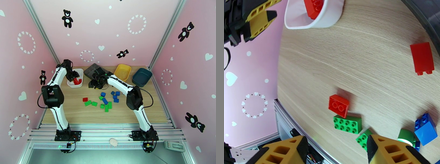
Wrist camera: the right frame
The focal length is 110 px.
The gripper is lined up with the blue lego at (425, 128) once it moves 0.13 m to the right and 0.03 m down.
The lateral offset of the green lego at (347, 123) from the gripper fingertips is 0.02 m to the right.
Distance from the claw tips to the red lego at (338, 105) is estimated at 0.14 m.
